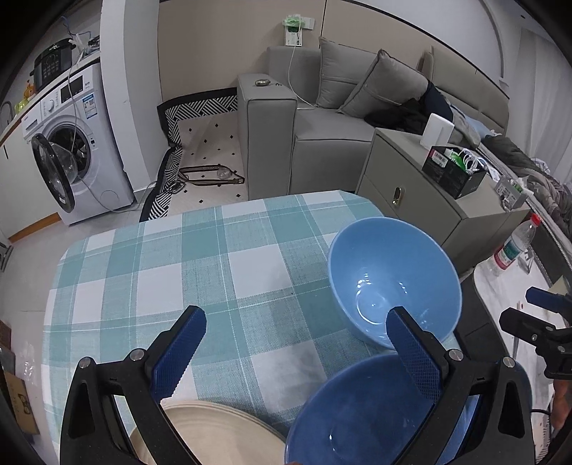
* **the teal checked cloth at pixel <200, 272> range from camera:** 289 millimeters
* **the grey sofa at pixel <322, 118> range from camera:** 958 millimeters
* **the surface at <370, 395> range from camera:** 170 millimeters
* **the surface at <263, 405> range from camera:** 193 millimeters
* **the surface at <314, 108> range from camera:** 1062 millimeters
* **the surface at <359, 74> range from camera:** 925 millimeters
